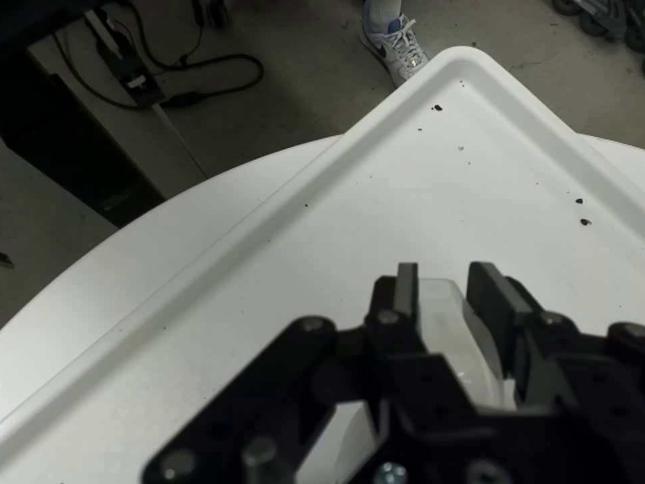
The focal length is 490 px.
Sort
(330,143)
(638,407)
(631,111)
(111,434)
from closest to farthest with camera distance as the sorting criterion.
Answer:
(638,407) < (111,434) < (330,143) < (631,111)

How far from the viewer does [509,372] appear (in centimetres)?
14.2

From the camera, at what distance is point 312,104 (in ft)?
4.28

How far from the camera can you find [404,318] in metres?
0.13

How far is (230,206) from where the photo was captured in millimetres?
395

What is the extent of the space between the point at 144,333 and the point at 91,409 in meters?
0.06

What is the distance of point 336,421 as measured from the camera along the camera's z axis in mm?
347

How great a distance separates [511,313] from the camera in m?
0.14

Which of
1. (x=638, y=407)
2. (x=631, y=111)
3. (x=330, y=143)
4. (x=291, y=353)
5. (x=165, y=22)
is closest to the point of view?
(x=638, y=407)

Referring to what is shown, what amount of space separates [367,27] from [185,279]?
3.483 feet

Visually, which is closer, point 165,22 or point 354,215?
point 354,215

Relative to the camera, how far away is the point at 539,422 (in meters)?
0.09

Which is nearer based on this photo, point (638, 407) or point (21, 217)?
point (638, 407)

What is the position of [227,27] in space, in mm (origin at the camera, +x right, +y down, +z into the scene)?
(-257, -584, 1361)

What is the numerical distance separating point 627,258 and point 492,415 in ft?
1.15

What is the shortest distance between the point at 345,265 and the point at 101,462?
21.6 centimetres

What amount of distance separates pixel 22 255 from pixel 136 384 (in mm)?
1067

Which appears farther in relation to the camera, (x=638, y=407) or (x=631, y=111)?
(x=631, y=111)

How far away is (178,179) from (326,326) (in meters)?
1.22

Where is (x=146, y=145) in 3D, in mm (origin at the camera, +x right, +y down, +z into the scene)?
(-453, -250, 1305)

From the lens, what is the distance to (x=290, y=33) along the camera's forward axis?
1348 millimetres

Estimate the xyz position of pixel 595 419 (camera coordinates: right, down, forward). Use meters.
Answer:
(0.049, 0.032, 0.085)

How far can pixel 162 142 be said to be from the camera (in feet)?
4.29
